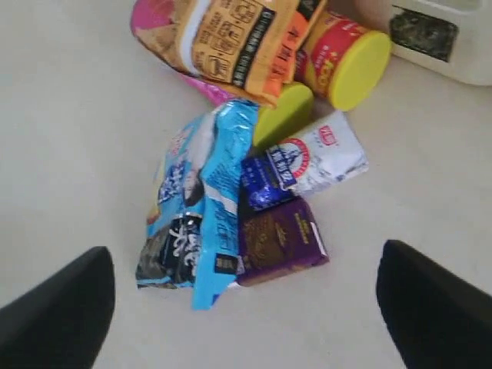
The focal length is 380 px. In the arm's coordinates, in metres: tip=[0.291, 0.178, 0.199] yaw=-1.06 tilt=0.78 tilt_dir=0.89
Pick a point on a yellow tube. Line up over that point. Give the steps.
Yellow tube: pixel (338, 66)
Where the gripper would land: (328, 296)
Gap right in the picture ≈ 0.027 m
Gap up in the picture ≈ 0.169 m
Picture right, in the arm's axes = (cos(yaw), sin(yaw)) = (cos(-1.06), sin(-1.06)) = (0.489, -0.872)
Picture up, in the arm's axes = (-sin(yaw), cos(yaw)) = (0.872, 0.489)
Move = gap right × picture right + gap up × picture up = 0.027 × (0.489, -0.872) + 0.169 × (0.872, 0.489) = (0.161, 0.059) m
Target = tip + move = (0.291, 0.178) + (0.161, 0.059) = (0.452, 0.237) m
Length of the move = √(0.161² + 0.059²) = 0.171 m
Lined up to begin with (within 0.02 m)? 0.171 ≥ 0.02, so no
